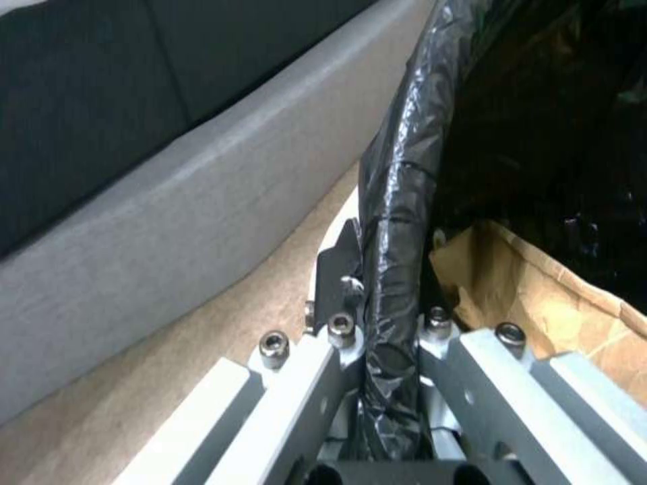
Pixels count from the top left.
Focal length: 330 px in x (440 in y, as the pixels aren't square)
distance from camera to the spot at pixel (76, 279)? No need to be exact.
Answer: 34 cm.
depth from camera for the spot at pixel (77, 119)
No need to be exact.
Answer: 29 cm.
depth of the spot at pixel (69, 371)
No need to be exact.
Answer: 41 cm.
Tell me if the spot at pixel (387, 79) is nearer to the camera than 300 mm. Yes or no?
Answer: No.
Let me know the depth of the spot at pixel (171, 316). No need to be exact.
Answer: 45 cm.
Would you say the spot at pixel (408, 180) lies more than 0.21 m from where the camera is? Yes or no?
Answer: No.
